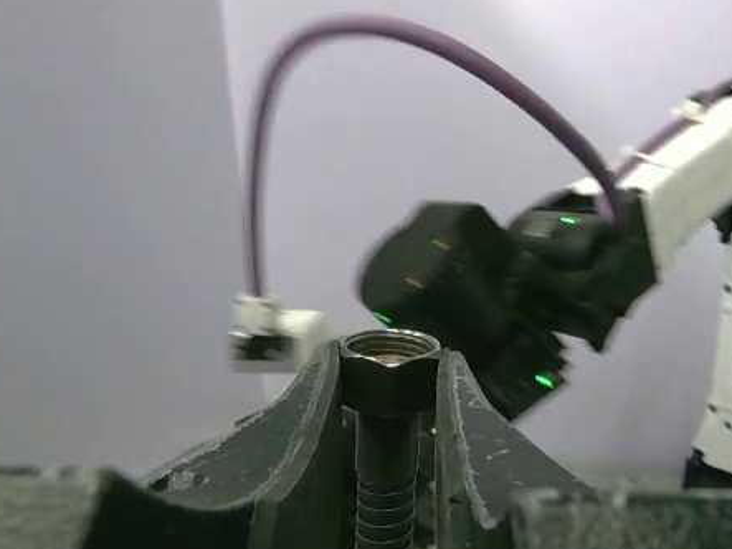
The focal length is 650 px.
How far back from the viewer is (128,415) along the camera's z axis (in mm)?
940

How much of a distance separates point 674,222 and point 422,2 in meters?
0.62

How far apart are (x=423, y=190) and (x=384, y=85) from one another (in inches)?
6.36

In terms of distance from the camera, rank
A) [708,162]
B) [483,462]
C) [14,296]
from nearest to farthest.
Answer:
[483,462]
[708,162]
[14,296]

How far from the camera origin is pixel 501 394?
12.60 inches

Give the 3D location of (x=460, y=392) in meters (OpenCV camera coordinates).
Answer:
(0.017, 0.021, 0.112)

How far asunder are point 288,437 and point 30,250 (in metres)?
0.81

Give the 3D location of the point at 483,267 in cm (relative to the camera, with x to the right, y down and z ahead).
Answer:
(5.6, -0.4, 30.5)

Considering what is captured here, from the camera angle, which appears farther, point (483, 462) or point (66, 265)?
point (66, 265)

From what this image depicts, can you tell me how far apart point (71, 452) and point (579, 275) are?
2.513ft

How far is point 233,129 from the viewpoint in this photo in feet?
3.55

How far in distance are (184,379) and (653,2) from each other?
838mm

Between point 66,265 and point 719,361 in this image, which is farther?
point 66,265

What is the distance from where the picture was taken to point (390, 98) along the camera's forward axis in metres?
0.94

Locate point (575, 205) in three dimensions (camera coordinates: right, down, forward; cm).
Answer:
(12.6, -4.1, 37.9)

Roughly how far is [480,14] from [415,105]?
0.15 meters

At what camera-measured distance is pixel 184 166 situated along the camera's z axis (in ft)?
3.28

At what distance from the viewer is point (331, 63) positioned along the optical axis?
0.97 meters

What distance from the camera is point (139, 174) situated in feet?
3.06

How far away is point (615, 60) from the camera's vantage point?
2.558 feet

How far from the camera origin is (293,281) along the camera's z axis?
3.570ft

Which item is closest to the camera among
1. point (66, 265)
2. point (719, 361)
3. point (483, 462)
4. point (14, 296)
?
point (483, 462)

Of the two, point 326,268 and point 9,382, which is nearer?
point 9,382
